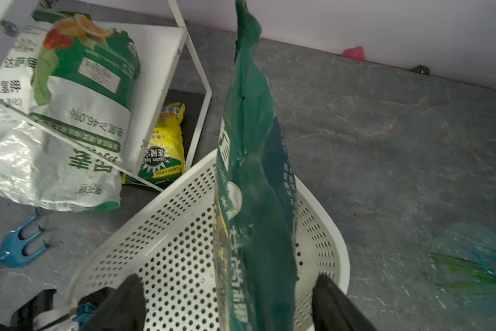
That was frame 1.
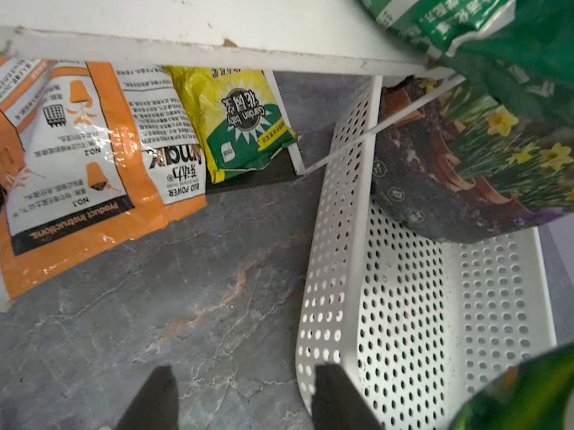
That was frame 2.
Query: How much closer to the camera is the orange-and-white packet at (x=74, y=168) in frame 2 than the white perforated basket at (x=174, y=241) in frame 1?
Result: 235mm
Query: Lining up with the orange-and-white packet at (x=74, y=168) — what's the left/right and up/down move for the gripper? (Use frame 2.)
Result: left 84mm, up 6mm
